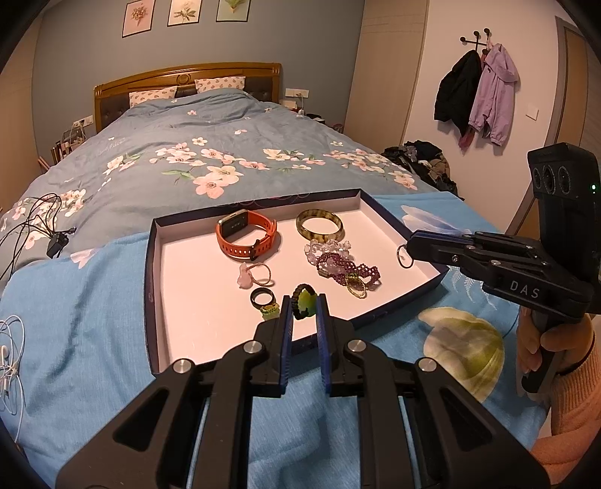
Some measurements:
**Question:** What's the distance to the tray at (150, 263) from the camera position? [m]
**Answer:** The estimated depth of the tray at (150, 263) from the camera is 0.189 m.

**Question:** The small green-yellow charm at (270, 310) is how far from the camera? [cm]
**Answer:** Seen from the camera, the small green-yellow charm at (270, 310) lies at a depth of 19.2 cm.

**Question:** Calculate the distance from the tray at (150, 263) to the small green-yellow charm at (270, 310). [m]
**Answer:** The real-world distance between the tray at (150, 263) and the small green-yellow charm at (270, 310) is approximately 0.125 m.

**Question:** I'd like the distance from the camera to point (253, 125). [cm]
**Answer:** The depth of point (253, 125) is 108.2 cm.

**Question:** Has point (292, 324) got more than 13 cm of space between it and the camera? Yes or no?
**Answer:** no

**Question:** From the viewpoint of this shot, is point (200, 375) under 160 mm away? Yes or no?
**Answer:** yes

